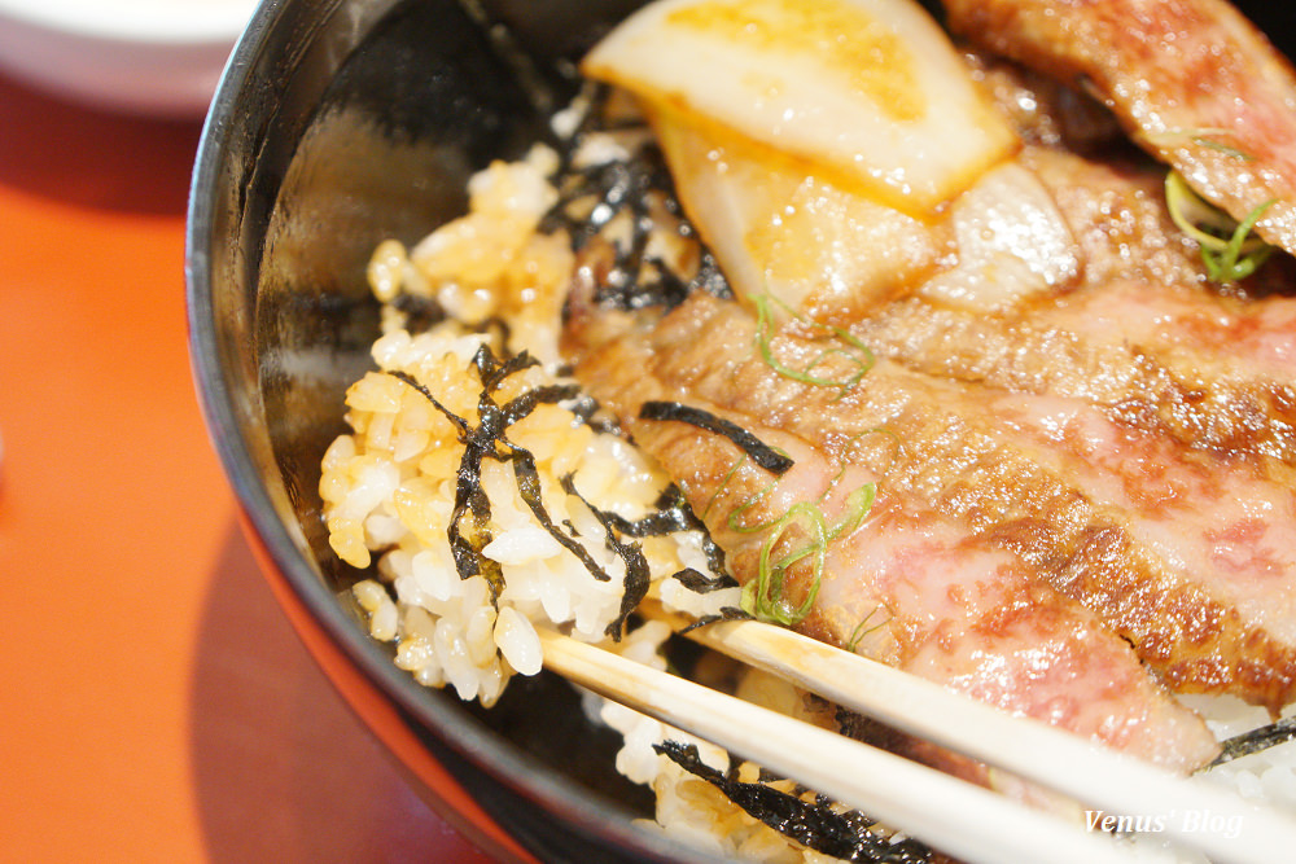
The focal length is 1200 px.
Input: camera to the chopped green onion at 808,373 distance pls
Report lengths in m. Roughly is fine.
Output: I'd say 0.13m.
Input: Let me check the distance from the chopped green onion at 808,373 to the shredded nori strip at 490,448. Report lengths in m. Roughly is fine.
Output: Close to 0.04m.
Input: Along the viewing direction, how far away is the sliced onion at 792,226 (m)? Roughly is fine.
Output: Depth: 0.14m.
